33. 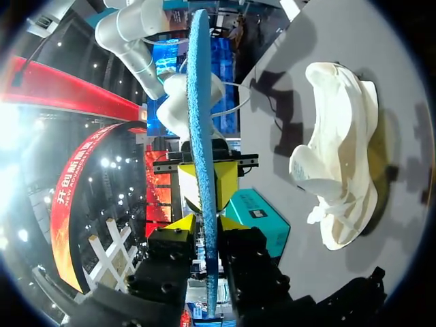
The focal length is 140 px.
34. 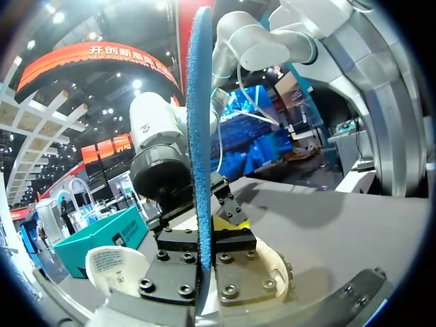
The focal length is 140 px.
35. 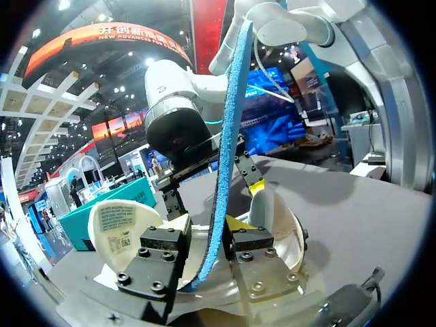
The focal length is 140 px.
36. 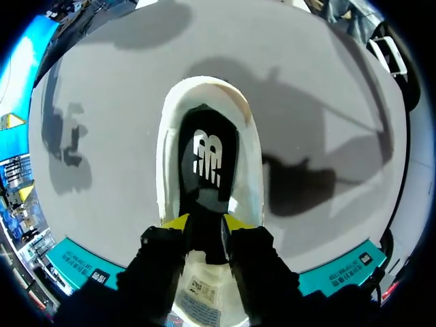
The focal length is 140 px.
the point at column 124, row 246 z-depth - 0.23 meters
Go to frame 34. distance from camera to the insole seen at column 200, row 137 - 0.06 meters
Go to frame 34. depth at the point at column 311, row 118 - 1.91 meters
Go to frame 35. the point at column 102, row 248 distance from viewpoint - 0.08 meters
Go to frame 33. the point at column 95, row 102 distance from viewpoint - 3.29 meters
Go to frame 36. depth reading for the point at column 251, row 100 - 0.17 meters
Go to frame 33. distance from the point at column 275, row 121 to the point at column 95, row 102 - 5.26 meters
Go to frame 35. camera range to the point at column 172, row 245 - 0.07 meters
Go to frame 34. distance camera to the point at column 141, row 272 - 0.10 meters
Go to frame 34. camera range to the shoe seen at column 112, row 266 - 0.08 meters
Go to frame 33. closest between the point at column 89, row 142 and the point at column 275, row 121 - the point at column 275, row 121
